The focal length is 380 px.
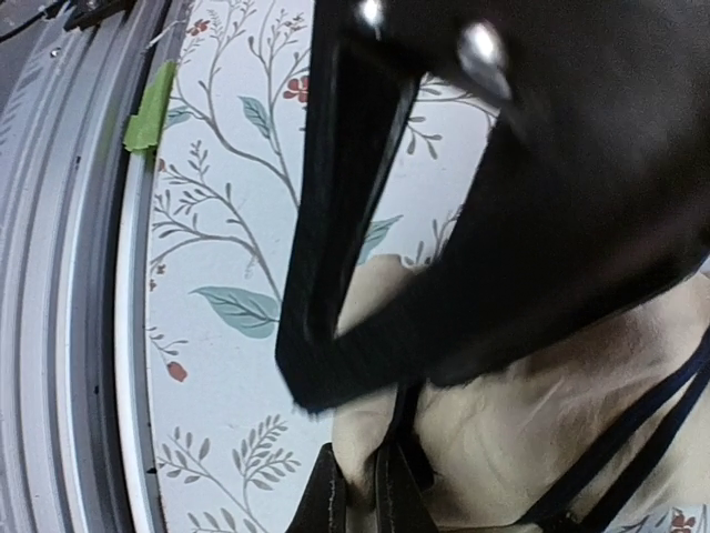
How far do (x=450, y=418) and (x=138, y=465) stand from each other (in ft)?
0.419

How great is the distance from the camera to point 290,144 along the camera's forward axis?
0.139 metres

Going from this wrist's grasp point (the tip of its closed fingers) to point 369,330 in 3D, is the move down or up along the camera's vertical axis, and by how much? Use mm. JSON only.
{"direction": "up", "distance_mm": 43}

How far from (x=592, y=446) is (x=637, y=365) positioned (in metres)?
0.031

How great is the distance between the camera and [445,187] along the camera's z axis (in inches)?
5.01

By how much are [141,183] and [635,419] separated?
0.227m

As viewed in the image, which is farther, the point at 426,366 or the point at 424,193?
the point at 424,193

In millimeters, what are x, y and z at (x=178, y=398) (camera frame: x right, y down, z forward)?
(-61, 46, 114)

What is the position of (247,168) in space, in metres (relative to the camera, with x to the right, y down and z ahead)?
(-0.042, -0.037, 0.138)

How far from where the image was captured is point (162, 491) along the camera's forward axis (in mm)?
104

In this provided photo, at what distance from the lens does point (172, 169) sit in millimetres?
143

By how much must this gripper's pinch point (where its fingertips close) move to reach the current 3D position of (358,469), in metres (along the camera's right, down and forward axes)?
(-0.001, -0.003, -0.011)

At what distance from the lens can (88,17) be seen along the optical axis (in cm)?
19.4

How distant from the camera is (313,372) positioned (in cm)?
6.6

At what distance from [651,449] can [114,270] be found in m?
0.226

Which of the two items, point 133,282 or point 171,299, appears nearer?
point 171,299

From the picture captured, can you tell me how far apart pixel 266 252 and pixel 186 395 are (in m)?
0.057

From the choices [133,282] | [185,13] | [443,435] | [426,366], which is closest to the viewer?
[426,366]

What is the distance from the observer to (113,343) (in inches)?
5.60

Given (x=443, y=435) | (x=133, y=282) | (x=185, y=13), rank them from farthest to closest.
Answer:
1. (x=185, y=13)
2. (x=133, y=282)
3. (x=443, y=435)

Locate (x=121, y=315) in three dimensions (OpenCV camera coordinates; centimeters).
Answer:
(-10.4, 2.3, 14.4)

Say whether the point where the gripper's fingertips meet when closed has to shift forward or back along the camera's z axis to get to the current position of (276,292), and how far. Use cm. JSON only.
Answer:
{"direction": "forward", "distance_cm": 2.9}

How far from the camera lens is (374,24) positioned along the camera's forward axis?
0.154 feet

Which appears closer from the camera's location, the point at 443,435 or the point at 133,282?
the point at 443,435

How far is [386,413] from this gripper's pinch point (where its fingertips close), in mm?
15

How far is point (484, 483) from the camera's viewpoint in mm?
89

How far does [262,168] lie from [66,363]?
0.383 feet
